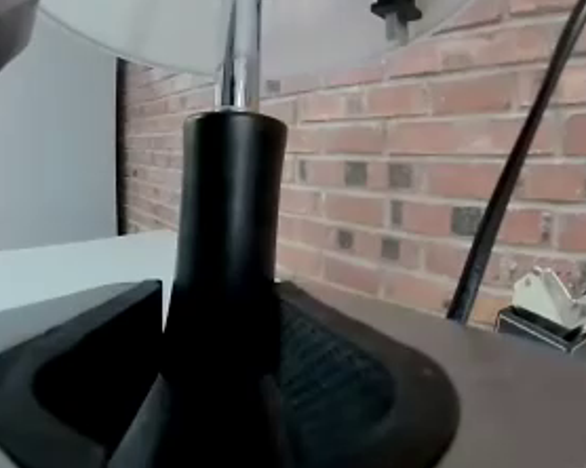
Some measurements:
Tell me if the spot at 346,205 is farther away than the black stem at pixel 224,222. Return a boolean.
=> True
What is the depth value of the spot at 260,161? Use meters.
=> Approximately 0.101 meters.
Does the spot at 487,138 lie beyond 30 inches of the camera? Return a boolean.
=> False
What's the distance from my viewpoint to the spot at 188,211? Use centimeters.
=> Approximately 10.1 centimeters.
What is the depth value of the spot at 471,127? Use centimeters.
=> Approximately 41.2 centimeters.
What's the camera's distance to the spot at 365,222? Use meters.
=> Approximately 0.555 meters.
